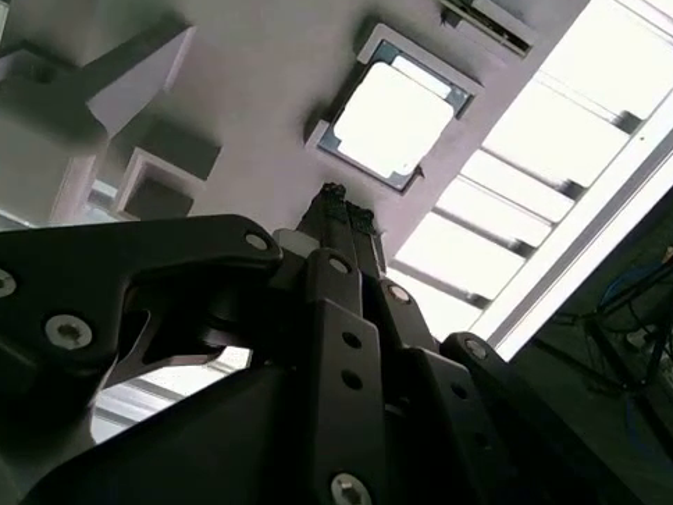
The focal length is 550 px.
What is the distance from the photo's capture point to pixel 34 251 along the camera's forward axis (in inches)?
3.13

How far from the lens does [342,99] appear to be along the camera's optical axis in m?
0.259

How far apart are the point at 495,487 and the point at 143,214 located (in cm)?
21.6

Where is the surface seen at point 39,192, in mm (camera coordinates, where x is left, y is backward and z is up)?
(72, -128, 15)

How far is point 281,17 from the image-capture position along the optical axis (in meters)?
0.240

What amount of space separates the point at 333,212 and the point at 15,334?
10.2cm

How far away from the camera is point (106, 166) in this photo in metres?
0.274

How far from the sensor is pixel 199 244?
103 millimetres

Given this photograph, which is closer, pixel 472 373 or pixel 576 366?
pixel 472 373

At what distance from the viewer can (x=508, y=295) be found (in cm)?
32.5

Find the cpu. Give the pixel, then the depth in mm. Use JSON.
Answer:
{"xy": [394, 121], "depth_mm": 249}

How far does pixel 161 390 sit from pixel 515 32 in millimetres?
291

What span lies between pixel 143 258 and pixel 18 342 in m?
0.029

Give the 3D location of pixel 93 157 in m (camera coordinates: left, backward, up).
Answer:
(0.058, -0.128, 0.023)

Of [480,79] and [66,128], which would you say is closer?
[66,128]

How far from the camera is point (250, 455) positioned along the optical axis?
0.070 meters

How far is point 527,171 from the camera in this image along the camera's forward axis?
0.288 metres

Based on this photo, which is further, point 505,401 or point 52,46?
point 52,46
